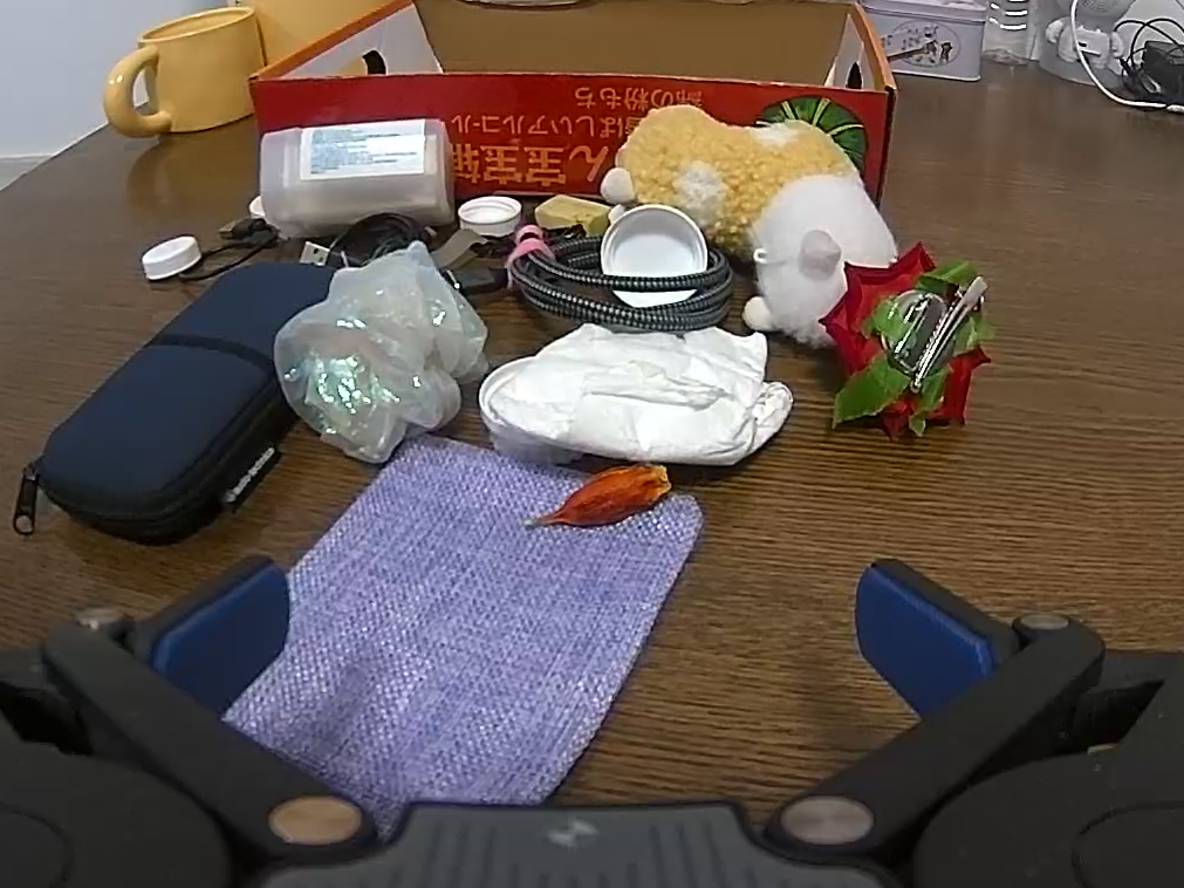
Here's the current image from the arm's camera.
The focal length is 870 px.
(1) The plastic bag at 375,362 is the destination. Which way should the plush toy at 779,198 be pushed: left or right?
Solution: Left.
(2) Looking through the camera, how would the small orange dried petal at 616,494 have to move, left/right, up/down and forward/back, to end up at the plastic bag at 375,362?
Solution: 71 millimetres left, 36 millimetres up, 17 millimetres forward.
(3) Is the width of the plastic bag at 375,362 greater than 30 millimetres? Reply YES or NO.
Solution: YES.
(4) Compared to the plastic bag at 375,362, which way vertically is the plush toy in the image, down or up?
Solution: Up.
